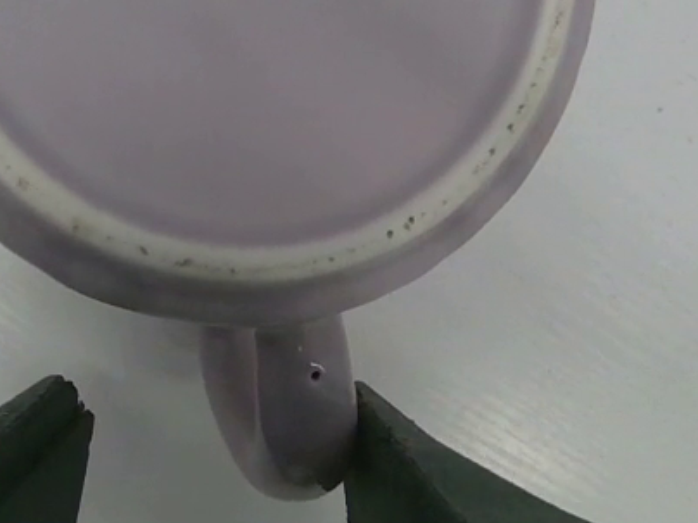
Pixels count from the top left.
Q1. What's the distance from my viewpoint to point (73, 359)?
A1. 16.9 centimetres

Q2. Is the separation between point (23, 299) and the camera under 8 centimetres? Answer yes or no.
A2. no

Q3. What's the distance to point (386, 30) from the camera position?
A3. 10.5 centimetres

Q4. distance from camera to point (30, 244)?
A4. 9.3 centimetres

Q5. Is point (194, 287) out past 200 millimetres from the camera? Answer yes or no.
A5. no

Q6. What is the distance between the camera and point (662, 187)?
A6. 21.6 centimetres

